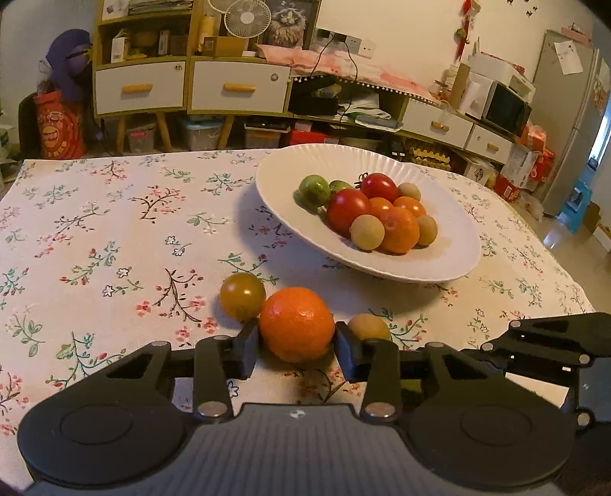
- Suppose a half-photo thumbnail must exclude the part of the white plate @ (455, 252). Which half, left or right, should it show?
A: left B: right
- A
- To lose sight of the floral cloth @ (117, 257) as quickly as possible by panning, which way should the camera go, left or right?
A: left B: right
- B
